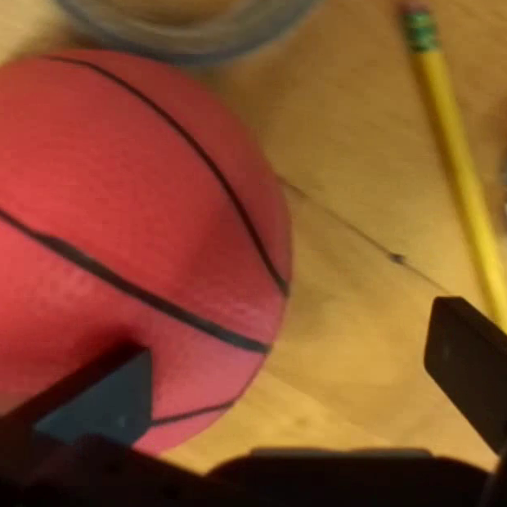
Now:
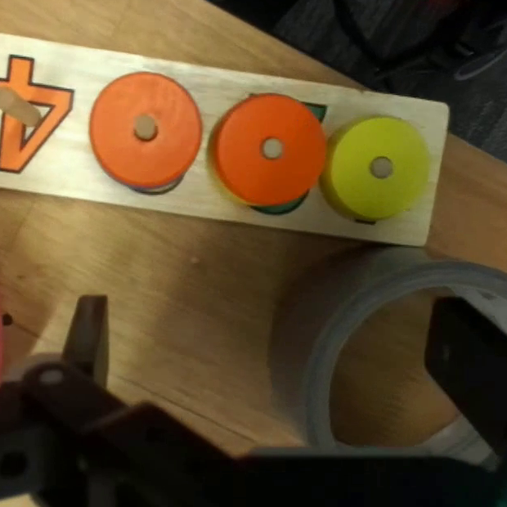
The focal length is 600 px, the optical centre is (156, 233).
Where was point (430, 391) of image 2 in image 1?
out of view
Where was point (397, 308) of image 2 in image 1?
out of view
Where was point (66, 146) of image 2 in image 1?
out of view
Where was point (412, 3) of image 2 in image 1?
out of view
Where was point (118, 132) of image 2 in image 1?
out of view
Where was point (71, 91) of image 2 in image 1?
out of view
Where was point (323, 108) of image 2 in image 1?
out of view
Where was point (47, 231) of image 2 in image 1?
out of view
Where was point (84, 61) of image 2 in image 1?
out of view
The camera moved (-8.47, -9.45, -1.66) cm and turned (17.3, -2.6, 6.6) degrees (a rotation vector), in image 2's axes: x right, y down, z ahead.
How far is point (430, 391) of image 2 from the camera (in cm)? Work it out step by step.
In image 1: out of view, so can't triangulate
Depth by eye: about 23.8 cm
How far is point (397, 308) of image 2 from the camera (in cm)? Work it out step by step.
In image 1: out of view, so can't triangulate
Depth by eye: about 23.5 cm
